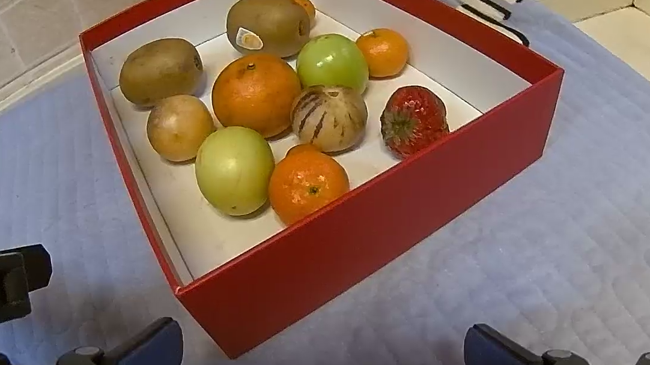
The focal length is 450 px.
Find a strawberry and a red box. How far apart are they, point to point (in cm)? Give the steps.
Strawberry: at (413, 122), depth: about 24.4 cm
Red box: at (372, 237), depth: about 20.1 cm
Difference in the image plane: about 6.7 cm
Depth difference = 24.4 - 20.1 = 4.3 cm
Distance = sqrt(difference in the image plane^2 + depth difference^2) = sqrt(6.7^2 + 4.3^2) = 8.0 cm
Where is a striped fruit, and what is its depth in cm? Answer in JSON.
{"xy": [328, 119], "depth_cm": 25.1}
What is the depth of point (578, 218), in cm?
22.9
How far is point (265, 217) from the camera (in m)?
0.25
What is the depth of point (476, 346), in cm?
12.2
